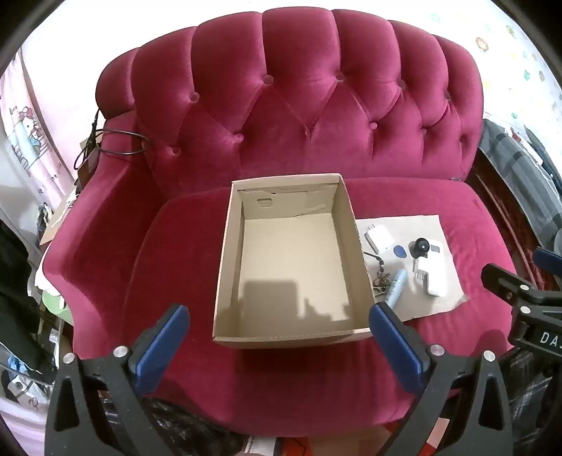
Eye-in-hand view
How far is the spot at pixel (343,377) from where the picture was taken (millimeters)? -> 293mm
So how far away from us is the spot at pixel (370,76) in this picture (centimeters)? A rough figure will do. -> 38cm
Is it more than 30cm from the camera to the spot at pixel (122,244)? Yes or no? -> Yes
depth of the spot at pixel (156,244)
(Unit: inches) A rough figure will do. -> 19in
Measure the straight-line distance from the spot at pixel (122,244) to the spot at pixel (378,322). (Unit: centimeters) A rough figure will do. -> 54cm
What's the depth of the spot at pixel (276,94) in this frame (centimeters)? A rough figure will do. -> 43cm
